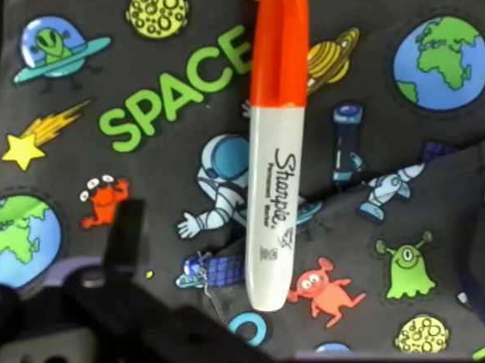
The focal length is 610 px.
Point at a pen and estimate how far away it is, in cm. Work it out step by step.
Pixel: (281, 30)
Opposite edges: (250, 141), (302, 144)
Size in pixels = √((302 - 250)² + (144 - 141)²) = 52 px
Actual size ≈ 2.1 cm
Distance from the camera = focal length × actual size / size in pixels = 610 × 2.1 / 52 = 24.6 cm
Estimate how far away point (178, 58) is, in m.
0.244
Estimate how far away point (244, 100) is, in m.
0.250
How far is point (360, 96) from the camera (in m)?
0.254
